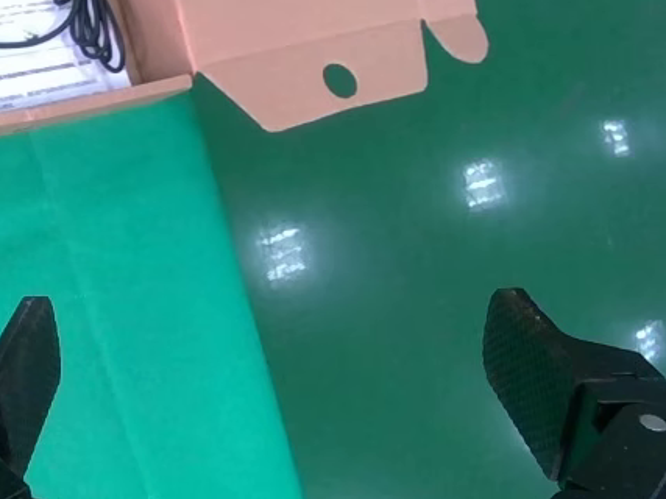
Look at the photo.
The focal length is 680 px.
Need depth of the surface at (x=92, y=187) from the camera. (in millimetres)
around 378 millimetres

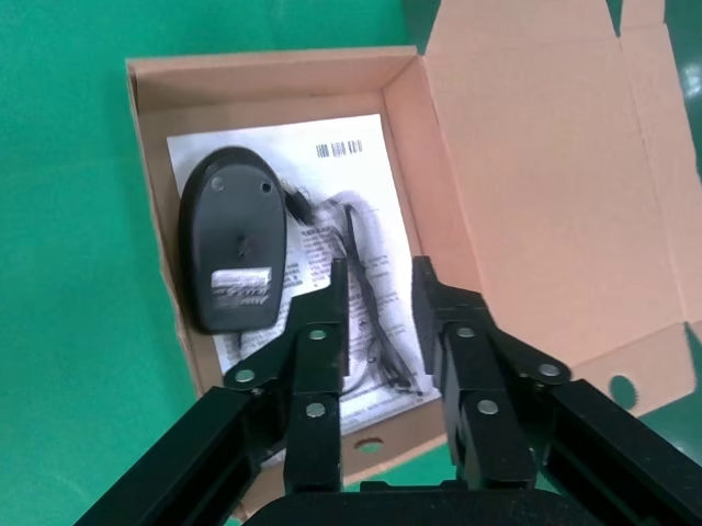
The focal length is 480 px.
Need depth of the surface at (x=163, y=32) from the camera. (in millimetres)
around 310 millimetres

